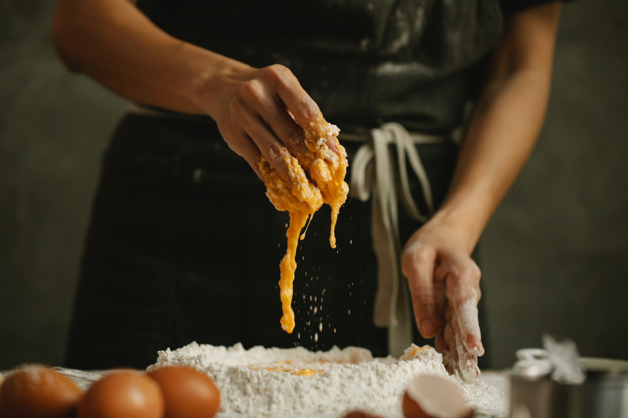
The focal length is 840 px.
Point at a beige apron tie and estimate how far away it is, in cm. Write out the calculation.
Position in the image: (387, 218)
Edges: (388, 124), (394, 355)
Apparent size = √((394 − 388)² + (355 − 124)²) = 231 px
Physical size ≈ 27.0 cm
Distance = focal length × physical size / apparent size = 840 × 27.0 / 231 = 98.2 cm
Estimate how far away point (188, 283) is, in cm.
99.2
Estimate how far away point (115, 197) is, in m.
1.006
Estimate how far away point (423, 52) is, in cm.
102.0
